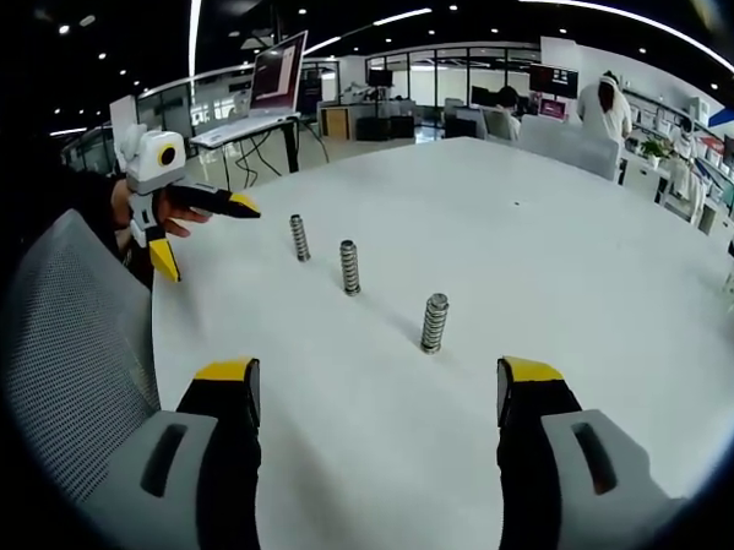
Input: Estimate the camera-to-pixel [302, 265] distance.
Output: 34.2 cm
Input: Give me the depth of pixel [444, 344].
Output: 22.3 cm
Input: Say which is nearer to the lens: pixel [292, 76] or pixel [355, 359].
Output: pixel [355, 359]
